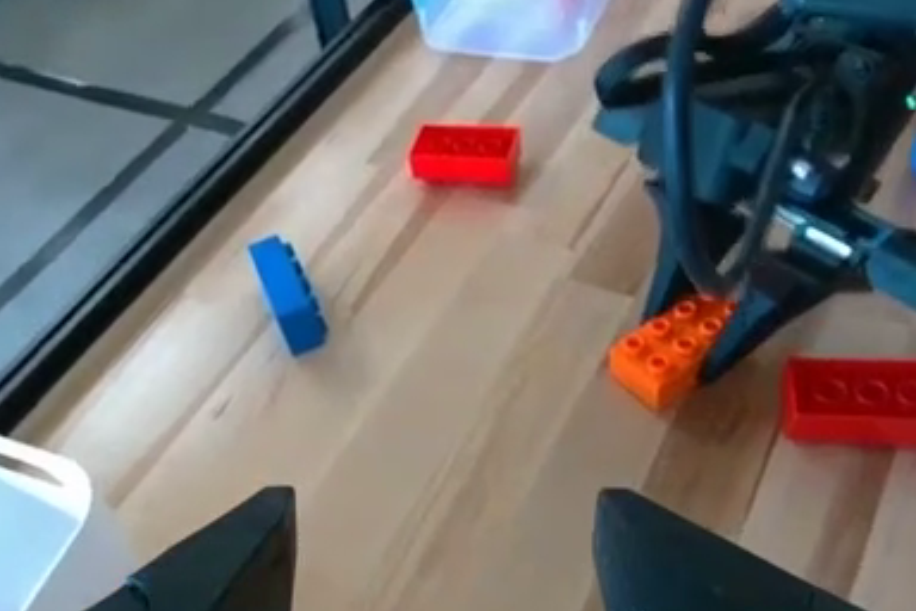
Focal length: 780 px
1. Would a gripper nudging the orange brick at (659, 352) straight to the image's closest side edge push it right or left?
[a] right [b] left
a
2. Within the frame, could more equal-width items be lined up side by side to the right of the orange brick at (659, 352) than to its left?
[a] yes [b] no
b
